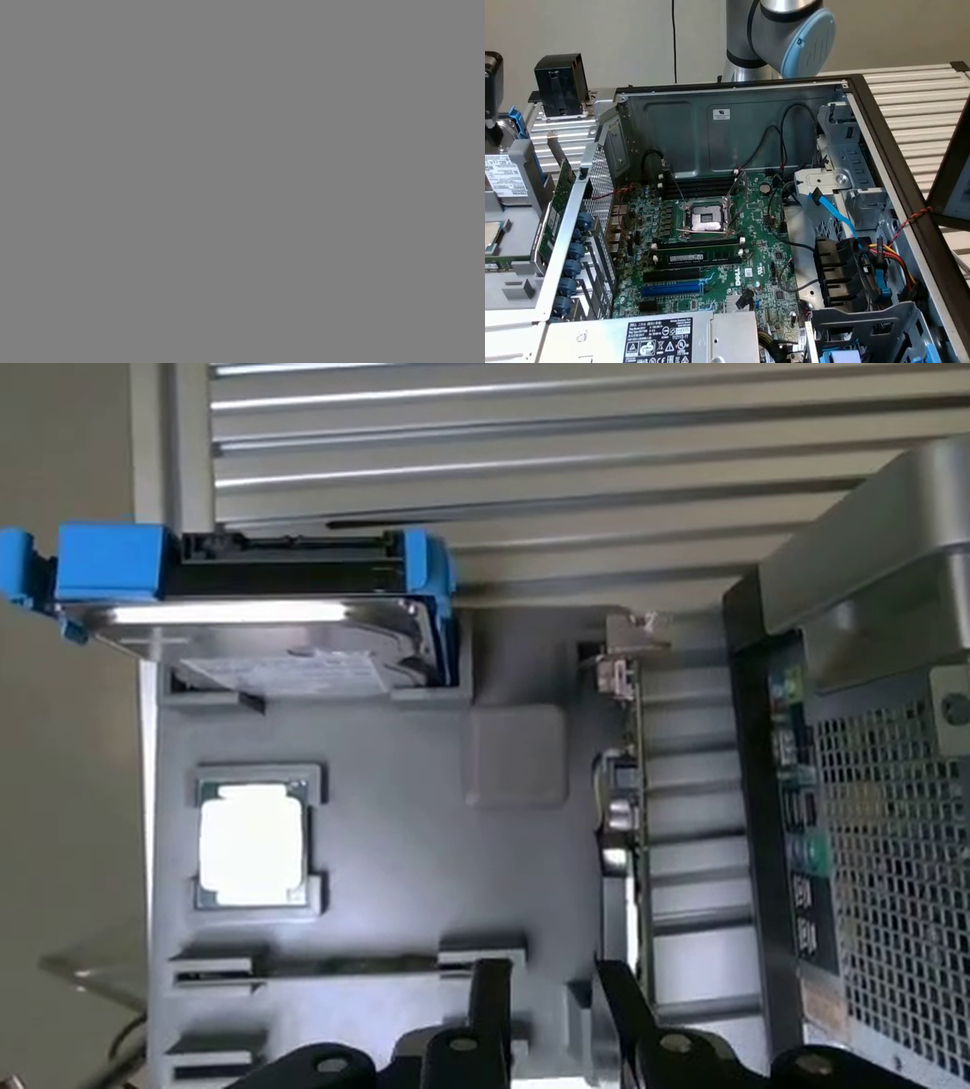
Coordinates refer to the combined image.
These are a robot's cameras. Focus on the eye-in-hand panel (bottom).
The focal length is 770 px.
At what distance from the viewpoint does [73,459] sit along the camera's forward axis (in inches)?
48.23

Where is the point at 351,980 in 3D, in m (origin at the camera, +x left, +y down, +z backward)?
(0.053, 0.101, -0.309)

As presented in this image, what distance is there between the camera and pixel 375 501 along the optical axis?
36.2cm

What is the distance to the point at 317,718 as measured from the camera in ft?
1.125

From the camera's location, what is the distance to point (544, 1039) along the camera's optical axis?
33.4 centimetres

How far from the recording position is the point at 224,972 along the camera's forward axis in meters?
0.313

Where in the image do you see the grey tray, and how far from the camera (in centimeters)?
[381,864], 33.9 centimeters

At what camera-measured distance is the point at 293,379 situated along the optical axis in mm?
367

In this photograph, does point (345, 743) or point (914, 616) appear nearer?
point (914, 616)

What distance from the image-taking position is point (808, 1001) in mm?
324

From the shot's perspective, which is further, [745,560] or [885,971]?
[745,560]

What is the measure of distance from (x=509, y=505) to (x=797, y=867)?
209 millimetres

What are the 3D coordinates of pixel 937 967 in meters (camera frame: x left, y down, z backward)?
(-0.136, 0.073, -0.231)

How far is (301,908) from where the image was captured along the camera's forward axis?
325 millimetres

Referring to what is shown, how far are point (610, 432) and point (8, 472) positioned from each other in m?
1.222

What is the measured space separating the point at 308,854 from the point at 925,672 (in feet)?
0.809

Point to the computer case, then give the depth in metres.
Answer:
[908, 806], 0.241 metres

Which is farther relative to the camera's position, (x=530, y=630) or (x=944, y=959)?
(x=530, y=630)

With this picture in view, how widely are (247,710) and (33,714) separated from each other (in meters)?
1.059

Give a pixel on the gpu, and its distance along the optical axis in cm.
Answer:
(628, 806), 26.7 cm
